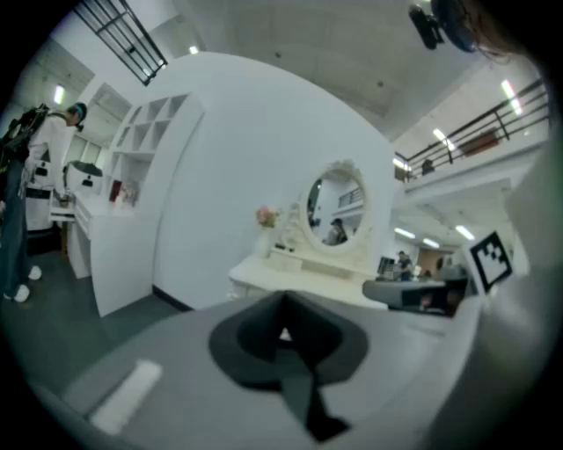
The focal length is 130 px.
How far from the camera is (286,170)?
944 millimetres

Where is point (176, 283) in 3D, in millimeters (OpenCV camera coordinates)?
(-904, 499, 900)

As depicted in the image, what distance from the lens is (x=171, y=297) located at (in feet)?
2.911

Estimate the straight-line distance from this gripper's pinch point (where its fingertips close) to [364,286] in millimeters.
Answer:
100

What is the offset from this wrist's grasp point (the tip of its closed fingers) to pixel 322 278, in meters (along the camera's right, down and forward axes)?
(0.222, 0.253, 0.607)

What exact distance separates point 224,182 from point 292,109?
0.889m

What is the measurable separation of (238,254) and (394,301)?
92.7cm

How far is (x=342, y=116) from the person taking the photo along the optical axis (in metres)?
0.970

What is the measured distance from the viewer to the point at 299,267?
67.8cm

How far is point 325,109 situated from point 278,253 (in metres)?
1.329

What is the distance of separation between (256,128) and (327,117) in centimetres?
64.5

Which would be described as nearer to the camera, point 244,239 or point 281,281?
point 281,281

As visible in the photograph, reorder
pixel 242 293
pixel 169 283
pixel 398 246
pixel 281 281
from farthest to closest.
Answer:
pixel 398 246 → pixel 169 283 → pixel 281 281 → pixel 242 293

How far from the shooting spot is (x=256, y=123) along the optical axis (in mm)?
959

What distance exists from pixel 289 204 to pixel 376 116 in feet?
14.459

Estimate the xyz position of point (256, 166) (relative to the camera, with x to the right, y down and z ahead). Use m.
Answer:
(-0.197, -0.444, 0.944)

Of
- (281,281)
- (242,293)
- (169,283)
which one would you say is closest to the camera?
(242,293)

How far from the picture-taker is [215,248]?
915 millimetres

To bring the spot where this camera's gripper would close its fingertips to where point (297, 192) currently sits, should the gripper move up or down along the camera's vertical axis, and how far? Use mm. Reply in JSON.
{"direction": "up", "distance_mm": 293}

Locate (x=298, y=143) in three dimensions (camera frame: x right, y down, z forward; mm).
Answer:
(128, -649, 953)

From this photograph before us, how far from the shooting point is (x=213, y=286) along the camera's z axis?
0.908 metres

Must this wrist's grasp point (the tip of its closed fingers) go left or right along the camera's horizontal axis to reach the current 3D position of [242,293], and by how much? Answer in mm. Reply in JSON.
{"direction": "left", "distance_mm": 167}

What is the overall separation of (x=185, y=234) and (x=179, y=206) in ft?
0.792

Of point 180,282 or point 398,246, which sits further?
point 398,246

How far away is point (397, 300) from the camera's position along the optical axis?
105mm

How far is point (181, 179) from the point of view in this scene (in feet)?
3.051
